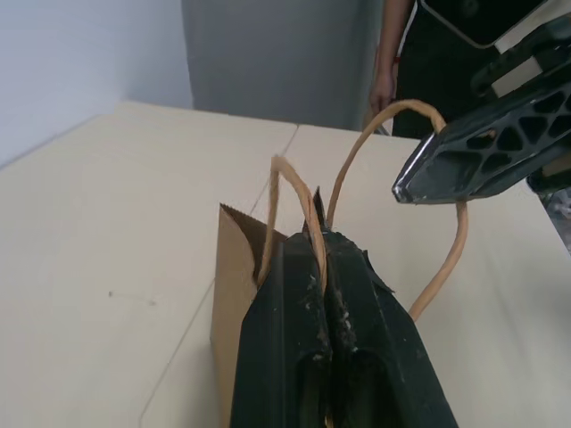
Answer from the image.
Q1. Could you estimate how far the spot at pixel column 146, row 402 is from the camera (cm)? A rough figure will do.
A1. 26cm

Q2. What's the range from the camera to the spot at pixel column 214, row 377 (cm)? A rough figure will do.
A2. 27cm

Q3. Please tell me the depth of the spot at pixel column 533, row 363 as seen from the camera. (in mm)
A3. 307mm

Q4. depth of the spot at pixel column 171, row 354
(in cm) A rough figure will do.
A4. 29cm

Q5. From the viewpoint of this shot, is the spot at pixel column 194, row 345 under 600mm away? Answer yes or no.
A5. Yes

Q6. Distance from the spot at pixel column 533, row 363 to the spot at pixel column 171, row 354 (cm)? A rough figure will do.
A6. 31cm

